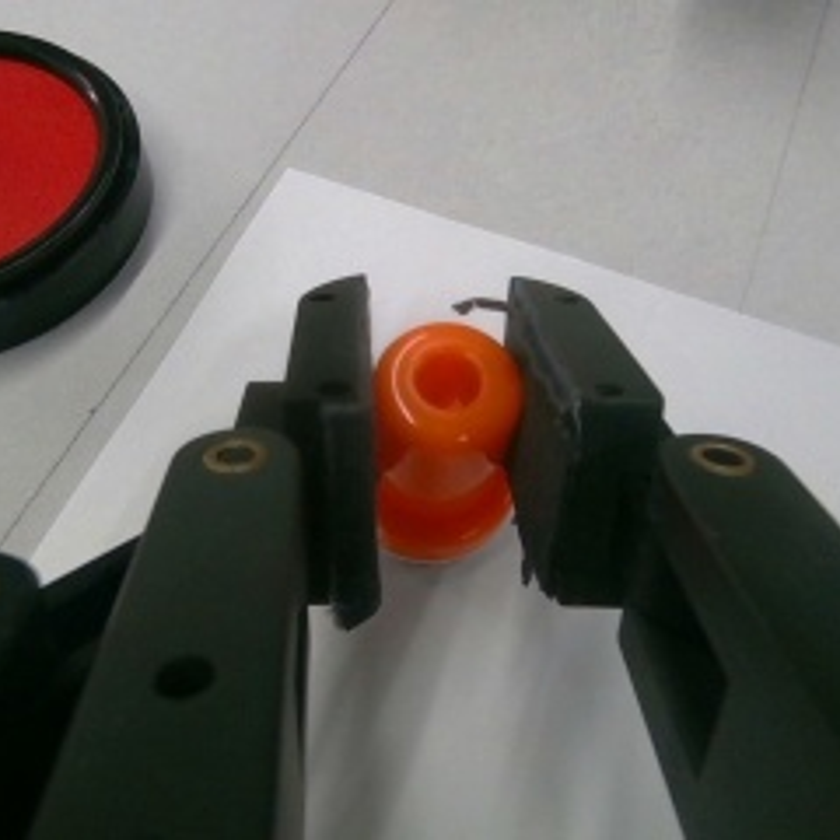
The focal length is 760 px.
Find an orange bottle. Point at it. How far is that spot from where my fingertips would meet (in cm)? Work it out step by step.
Where the fingertips would meet: pixel (418, 387), depth ≈ 10.8 cm
Orange bottle: pixel (449, 393), depth ≈ 10.0 cm
Forward = object depth - fingertip depth = 10.0 - 10.8 = -0.8 cm
Right of the fingertips ≈ 0.4 cm
Down from the fingertips ≈ 0.1 cm
Distance = √(forward² + right² + down²) = √((-0.8)² + 0.4² + 0.1²) = 0.9 cm
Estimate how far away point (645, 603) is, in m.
0.077
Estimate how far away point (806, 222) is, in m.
0.145
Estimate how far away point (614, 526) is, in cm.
8.1
